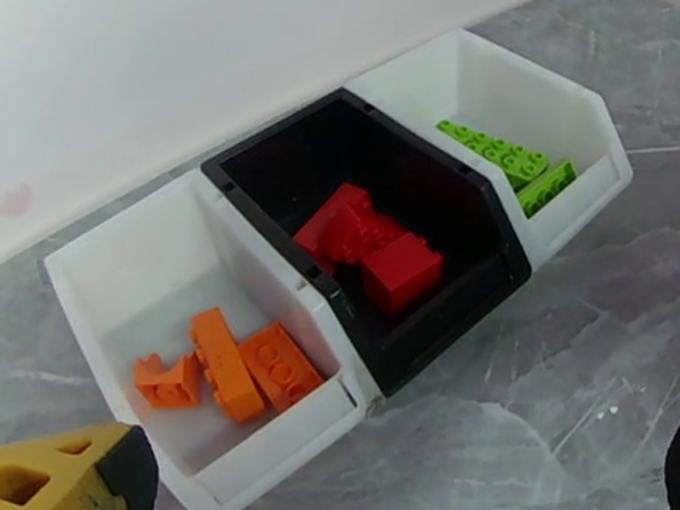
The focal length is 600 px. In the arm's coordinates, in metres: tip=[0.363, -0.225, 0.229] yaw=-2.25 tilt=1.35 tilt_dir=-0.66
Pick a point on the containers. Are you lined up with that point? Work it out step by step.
Containers: pixel (439, 345)
Spot straight below the gripper: below the picture
Offset right in the picture ≈ 0.005 m
Offset up in the picture ≈ 0.145 m
Picture right, in the arm's axes = (cos(yaw), sin(yaw)) = (cos(-2.25), sin(-2.25)) = (-0.628, -0.778)
Picture up, in the arm's axes = (-sin(yaw), cos(yaw)) = (0.778, -0.628)
Move = offset right × picture right + offset up × picture up = 0.005 × (-0.628, -0.778) + 0.145 × (0.778, -0.628) = (0.110, -0.095) m
New position = tip + move = (0.363, -0.225) + (0.110, -0.095) = (0.473, -0.320) m
Length of the move = √(0.110² + (-0.095)²) = 0.145 m
Lined up (within 0.02 m)? 0.145 ≥ 0.02, so no
